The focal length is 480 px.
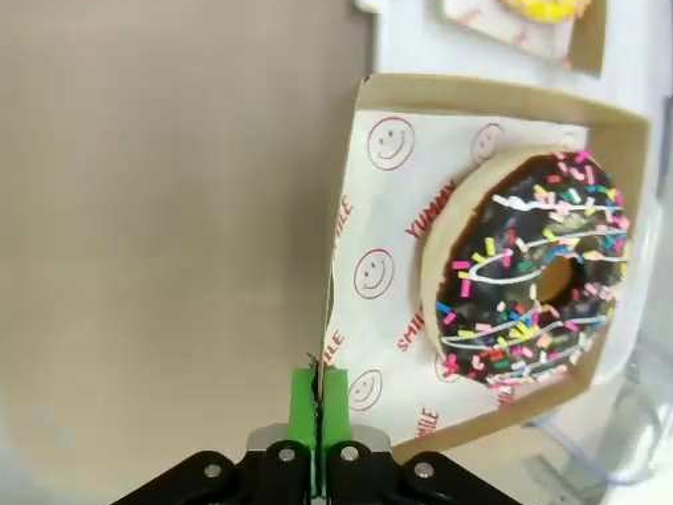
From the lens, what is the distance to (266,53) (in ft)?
0.924

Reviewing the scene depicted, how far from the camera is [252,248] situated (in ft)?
1.023

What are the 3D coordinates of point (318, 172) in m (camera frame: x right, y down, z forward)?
(-0.011, -0.052, 0.310)

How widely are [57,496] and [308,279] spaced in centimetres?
150.4

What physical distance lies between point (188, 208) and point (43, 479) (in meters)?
0.262

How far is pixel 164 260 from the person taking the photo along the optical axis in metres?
0.298

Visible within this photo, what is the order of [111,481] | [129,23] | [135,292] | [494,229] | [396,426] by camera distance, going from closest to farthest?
[494,229], [396,426], [129,23], [135,292], [111,481]

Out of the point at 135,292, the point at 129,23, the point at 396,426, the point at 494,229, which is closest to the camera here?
the point at 494,229

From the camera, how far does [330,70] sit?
0.295m

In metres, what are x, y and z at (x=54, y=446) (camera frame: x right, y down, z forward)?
(-0.220, 0.152, 0.309)

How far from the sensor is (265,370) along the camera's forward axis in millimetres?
336

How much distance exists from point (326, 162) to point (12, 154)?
208 millimetres

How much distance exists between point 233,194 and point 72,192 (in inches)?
4.17

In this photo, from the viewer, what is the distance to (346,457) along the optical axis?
0.325 feet

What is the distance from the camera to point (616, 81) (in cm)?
35.2

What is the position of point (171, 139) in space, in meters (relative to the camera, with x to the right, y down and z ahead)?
(-0.102, -0.071, 0.280)

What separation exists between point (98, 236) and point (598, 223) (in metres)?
0.279

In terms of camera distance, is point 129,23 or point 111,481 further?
point 111,481

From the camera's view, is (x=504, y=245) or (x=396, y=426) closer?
(x=504, y=245)

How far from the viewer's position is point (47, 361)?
29.2cm

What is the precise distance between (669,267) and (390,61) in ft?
1.157

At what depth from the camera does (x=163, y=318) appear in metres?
0.307

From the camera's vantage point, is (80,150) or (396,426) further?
(80,150)
